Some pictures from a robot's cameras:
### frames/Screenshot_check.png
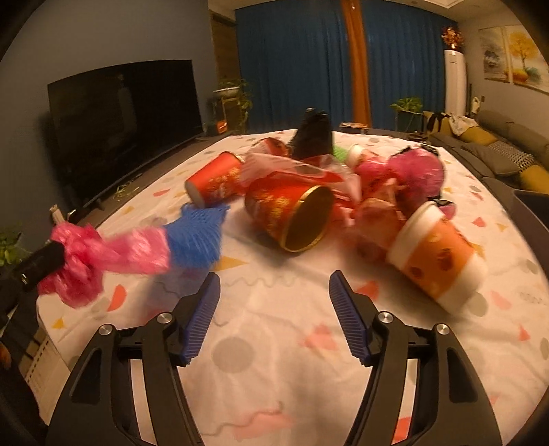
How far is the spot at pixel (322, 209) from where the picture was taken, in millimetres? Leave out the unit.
220

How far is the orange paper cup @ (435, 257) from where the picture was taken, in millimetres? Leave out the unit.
123

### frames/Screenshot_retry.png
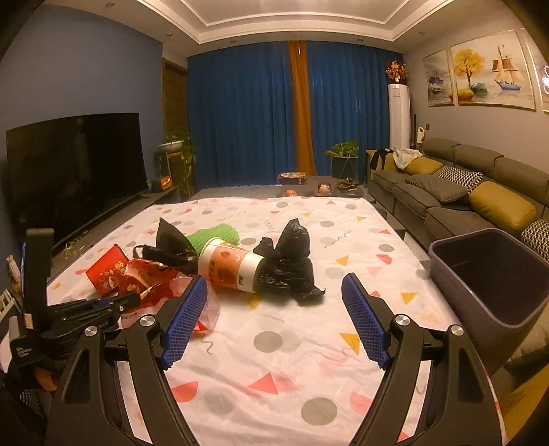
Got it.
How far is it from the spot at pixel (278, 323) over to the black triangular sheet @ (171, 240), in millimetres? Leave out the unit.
186

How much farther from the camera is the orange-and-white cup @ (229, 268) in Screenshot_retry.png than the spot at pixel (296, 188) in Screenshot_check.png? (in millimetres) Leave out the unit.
69

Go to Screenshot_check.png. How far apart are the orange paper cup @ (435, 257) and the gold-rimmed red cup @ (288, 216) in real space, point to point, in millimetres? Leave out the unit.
130

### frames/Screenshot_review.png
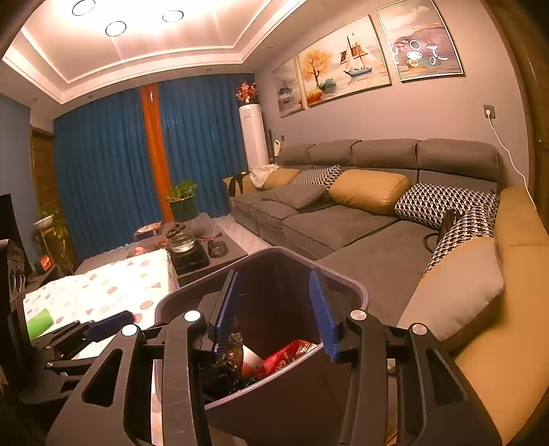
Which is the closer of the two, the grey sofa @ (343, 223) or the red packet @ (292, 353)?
red packet

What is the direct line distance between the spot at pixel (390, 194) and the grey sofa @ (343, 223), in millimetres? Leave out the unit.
381

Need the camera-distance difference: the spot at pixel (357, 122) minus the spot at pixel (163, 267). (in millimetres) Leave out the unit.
1289

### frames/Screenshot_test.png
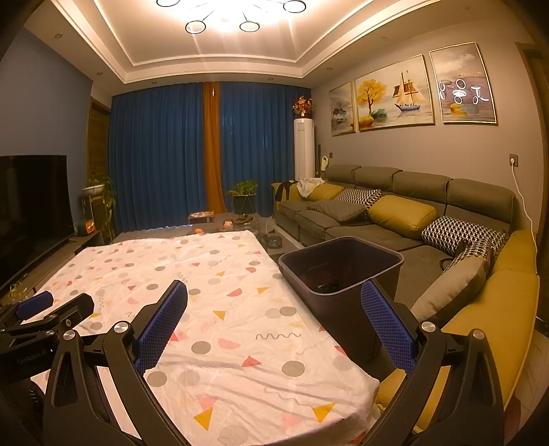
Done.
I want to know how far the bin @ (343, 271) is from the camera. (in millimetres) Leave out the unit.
581

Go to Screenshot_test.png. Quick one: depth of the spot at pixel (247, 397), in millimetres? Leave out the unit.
200

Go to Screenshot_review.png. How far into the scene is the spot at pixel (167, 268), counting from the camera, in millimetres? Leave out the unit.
486

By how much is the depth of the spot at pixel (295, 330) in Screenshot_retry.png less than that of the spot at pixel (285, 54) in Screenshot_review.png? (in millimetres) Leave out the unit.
2020

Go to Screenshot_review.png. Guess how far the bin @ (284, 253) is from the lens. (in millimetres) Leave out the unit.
336

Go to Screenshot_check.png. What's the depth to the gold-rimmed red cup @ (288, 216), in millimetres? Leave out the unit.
188

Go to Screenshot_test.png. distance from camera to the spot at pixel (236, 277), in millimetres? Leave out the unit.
513

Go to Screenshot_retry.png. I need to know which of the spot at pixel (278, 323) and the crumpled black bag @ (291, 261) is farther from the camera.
crumpled black bag @ (291, 261)

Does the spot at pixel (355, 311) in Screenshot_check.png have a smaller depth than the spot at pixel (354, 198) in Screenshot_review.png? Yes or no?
Yes

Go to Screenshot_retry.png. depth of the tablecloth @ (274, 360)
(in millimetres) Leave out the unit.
190

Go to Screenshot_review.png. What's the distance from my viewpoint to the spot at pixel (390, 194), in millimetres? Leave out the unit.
1226

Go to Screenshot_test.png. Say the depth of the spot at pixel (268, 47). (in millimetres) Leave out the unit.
2282

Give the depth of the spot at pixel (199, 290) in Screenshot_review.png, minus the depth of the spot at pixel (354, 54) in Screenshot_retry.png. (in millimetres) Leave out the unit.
-2062

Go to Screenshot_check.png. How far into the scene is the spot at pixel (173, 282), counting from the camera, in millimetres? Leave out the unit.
195

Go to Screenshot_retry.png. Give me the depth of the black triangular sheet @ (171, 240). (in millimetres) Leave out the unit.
282

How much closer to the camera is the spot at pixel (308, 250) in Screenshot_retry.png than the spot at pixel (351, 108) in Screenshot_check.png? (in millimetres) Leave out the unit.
2379

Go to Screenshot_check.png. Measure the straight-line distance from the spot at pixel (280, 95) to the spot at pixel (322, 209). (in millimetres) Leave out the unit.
3304

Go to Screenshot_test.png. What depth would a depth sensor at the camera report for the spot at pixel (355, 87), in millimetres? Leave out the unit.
2324

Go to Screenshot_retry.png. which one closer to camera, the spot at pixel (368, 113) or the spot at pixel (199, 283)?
spot at pixel (199, 283)

